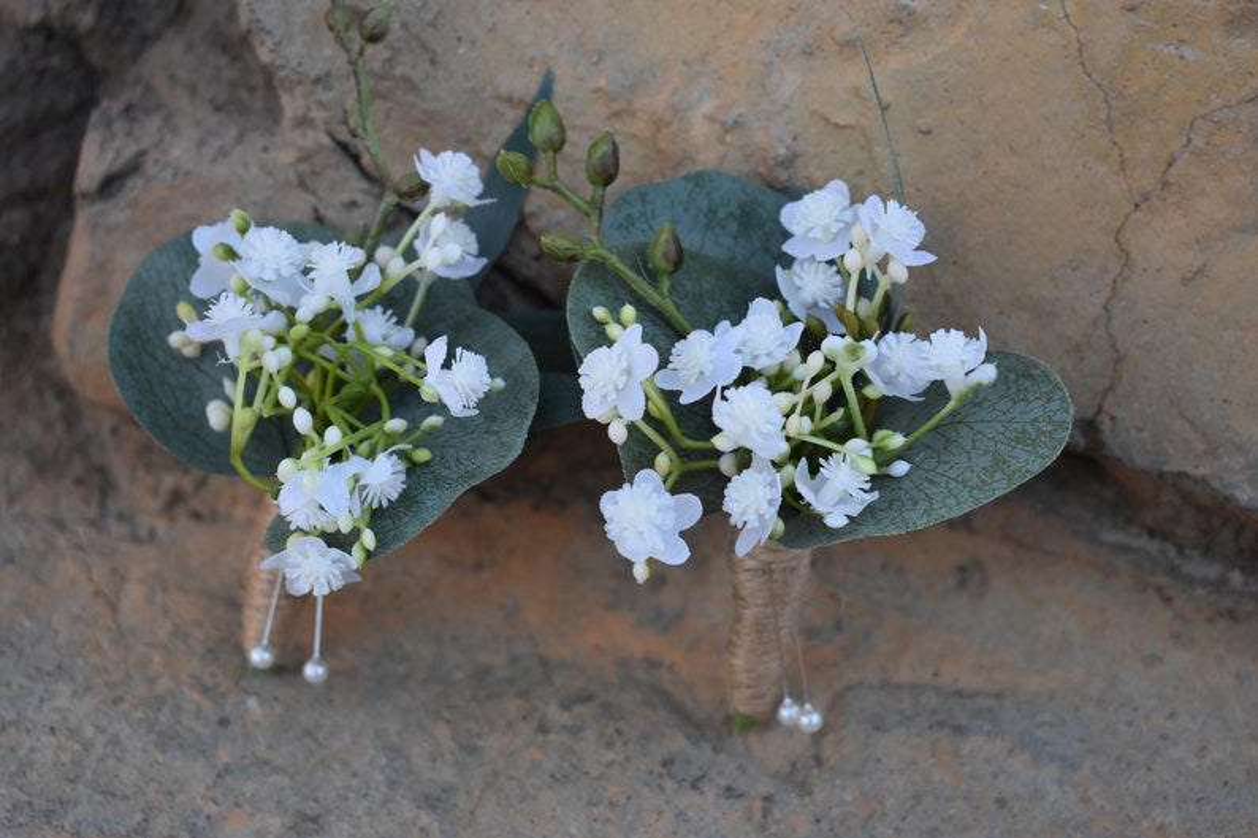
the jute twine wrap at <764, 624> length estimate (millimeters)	39
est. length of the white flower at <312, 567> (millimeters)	20
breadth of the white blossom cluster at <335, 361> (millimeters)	70
